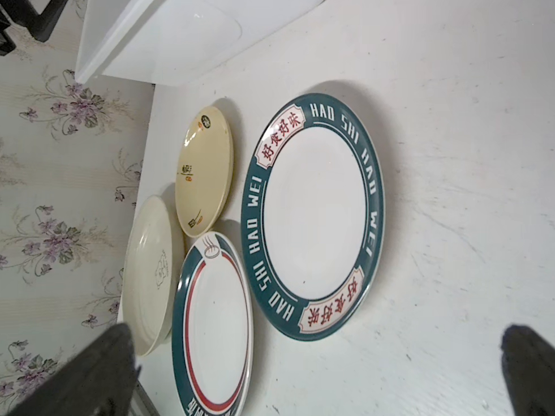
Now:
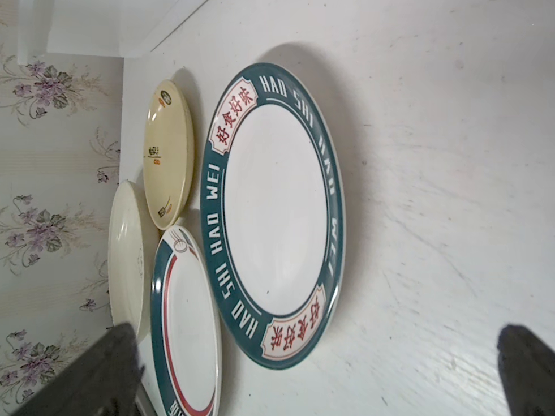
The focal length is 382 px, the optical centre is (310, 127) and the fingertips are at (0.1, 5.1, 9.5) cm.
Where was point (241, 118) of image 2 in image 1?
[287, 137]
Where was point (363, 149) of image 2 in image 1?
[397, 161]
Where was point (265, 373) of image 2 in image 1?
[297, 352]
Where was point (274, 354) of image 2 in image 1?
[312, 328]
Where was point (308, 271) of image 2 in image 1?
[345, 259]
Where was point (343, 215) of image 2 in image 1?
[383, 208]
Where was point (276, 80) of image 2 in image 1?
[325, 107]
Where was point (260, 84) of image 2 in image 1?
[309, 110]
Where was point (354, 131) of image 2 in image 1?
[390, 147]
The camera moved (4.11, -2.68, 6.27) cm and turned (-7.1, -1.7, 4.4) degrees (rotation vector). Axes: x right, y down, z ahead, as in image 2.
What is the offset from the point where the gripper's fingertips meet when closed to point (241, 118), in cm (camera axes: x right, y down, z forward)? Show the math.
Match in image 1: (287, 137)
Lens distortion: small
Without the rotation = (287, 137) rotated by (7.1, 1.7, -4.4) degrees = (297, 91)
Parallax in x = 297 - 241 = 56 px
Pixels from centre = 297 - 310 = -13 px
Depth = (focal length * move right - pixels from centre * move ahead) / parallax = (382 * 4.11 - (-13) * 6.27) / 56 = (1570.02 - (-81.51)) / 56 = 1651.53 / 56 = 29.5 cm
Right of the camera = (x - centre x) * depth / focal length = (241 - 310) * 29.5 / 382 = -5.3 cm
Down from the camera = (y - centre y) * depth / focal length = (118 - 127) * 29.5 / 382 = -0.7 cm
Offset = (right, down, depth) - fingertips = (-5.3, -0.7, 29.5) - (0.1, 5.1, 9.5) = (-5.4, -5.8, 20.0) cm
Would closing now pinch that exact spot? no
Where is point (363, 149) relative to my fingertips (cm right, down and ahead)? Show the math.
Match in image 1: (397, 161)
Lens distortion: small
Without the rotation = (397, 161) rotated by (7.1, 1.7, -4.4) degrees = (409, 106)
Parallax in x = 409 - 363 = 46 px
Pixels from centre = 409 - 310 = 99 px
Depth = (focal length * move right - pixels from centre * move ahead) / parallax = (382 * 4.11 - 99 * 6.27) / 46 = (1570.02 - 620.73) / 46 = 949.29 / 46 = 20.6 cm
Right of the camera = (x - centre x) * depth / focal length = (363 - 310) * 20.6 / 382 = 2.9 cm
Down from the camera = (y - centre y) * depth / focal length = (149 - 127) * 20.6 / 382 = 1.2 cm
Offset = (right, down, depth) - fingertips = (2.9, 1.2, 20.6) - (0.1, 5.1, 9.5) = (2.8, -3.9, 11.1) cm
Would closing now pinch that exact spot? no
